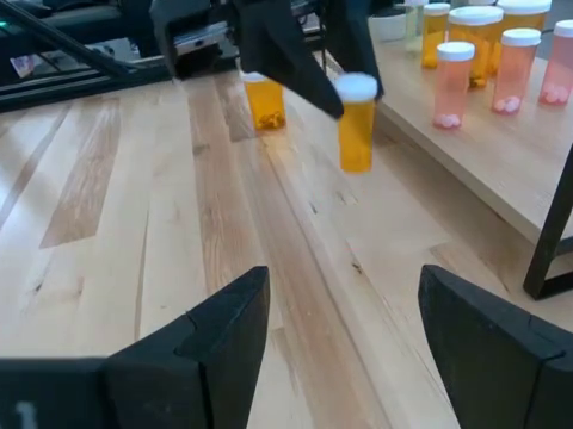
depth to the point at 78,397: 3.8 cm
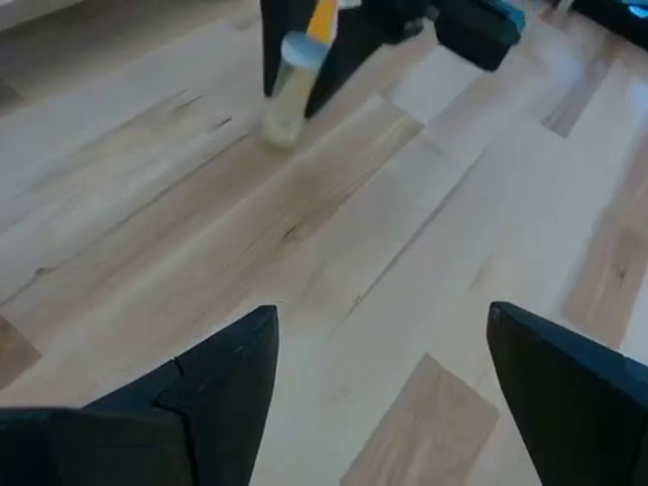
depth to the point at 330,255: 24.7 cm
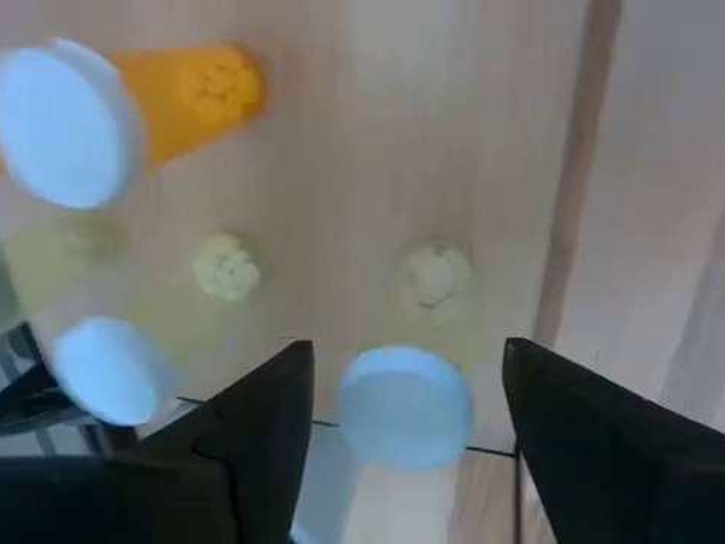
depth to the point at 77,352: 10.3 cm
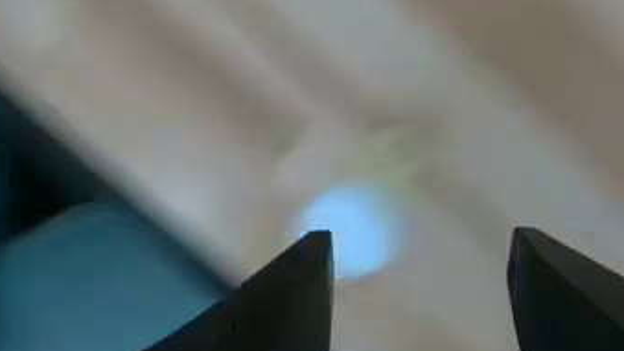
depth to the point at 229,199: 25.5 cm
